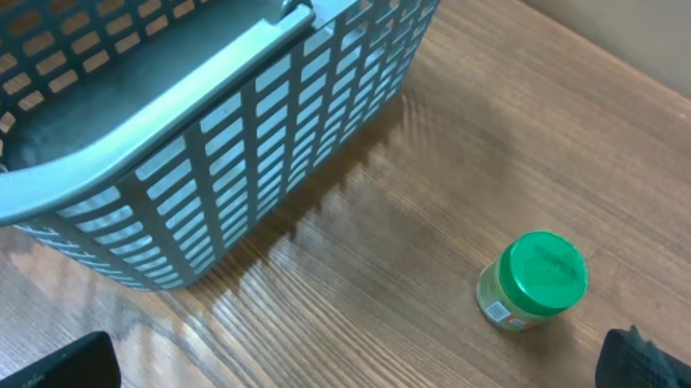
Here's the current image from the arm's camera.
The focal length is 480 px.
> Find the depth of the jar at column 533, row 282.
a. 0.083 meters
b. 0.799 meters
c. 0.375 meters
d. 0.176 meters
c
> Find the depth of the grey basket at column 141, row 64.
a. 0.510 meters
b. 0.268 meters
a
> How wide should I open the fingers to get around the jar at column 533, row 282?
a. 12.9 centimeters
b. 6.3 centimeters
b
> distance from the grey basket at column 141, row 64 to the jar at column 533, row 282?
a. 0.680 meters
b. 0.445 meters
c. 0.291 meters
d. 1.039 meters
b
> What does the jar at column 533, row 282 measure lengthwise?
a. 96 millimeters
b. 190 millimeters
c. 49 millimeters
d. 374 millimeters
a
